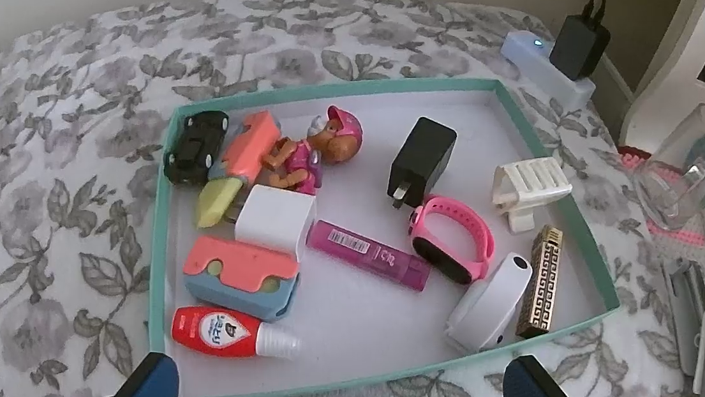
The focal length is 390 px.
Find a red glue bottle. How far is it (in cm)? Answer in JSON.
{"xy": [215, 331], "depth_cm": 21.0}
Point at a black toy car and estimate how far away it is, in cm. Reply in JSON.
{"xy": [197, 147], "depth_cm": 27.1}
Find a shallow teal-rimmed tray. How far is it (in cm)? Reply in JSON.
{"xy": [388, 103], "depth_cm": 33.0}
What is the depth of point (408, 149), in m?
0.258
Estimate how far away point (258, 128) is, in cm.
27.8
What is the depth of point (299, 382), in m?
0.216
